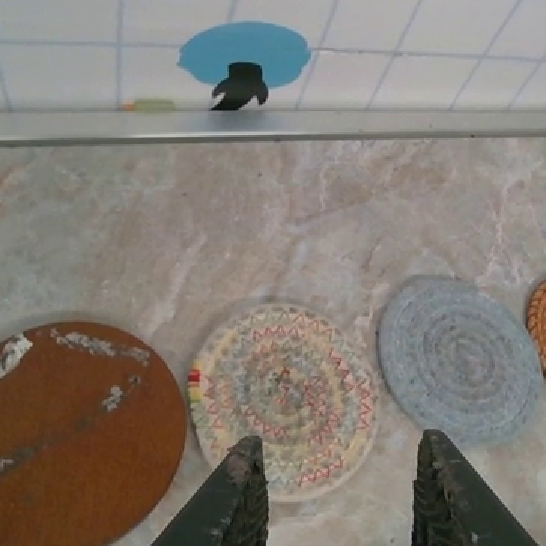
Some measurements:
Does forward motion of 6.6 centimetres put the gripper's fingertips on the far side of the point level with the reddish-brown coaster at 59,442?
No
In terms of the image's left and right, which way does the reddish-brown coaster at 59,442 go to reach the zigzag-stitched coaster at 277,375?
Right
